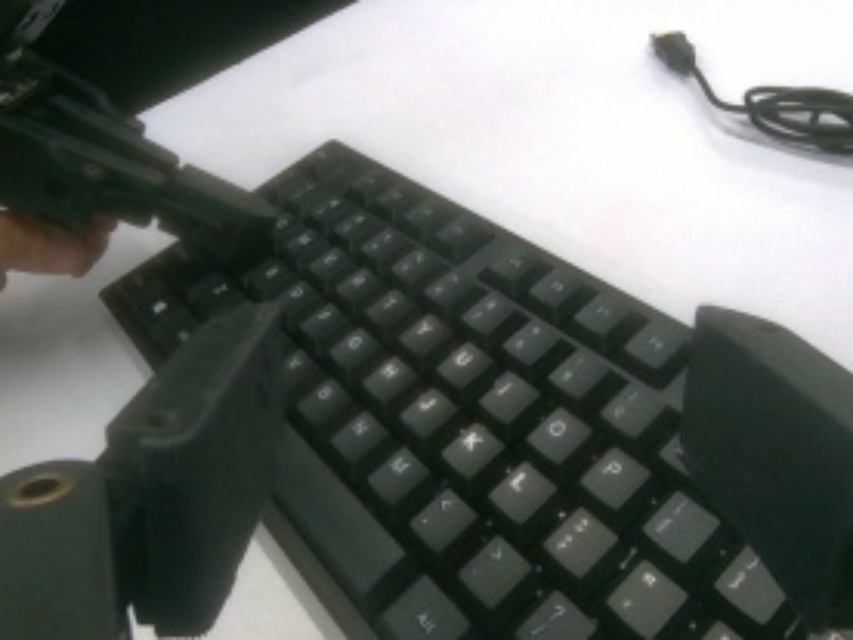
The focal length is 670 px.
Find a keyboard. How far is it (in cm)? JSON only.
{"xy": [502, 536], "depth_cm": 16.9}
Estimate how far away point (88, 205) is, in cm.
22.3
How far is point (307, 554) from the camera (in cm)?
17.8
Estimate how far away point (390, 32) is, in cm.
44.3
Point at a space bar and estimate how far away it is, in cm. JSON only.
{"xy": [363, 558], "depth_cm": 17.0}
